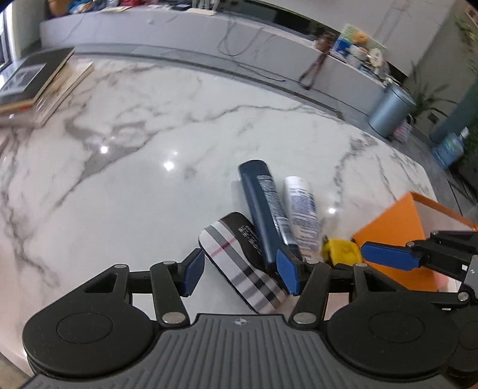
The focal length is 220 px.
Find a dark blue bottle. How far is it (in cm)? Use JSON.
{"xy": [262, 215], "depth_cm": 22.4}
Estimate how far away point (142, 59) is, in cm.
116.5
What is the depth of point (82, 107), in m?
0.288
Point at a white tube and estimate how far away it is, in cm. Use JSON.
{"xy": [301, 209], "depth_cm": 25.5}
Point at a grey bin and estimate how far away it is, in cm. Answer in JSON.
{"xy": [388, 113], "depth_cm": 129.8}
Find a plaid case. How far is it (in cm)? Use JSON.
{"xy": [236, 263], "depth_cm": 20.6}
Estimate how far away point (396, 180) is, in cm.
41.1
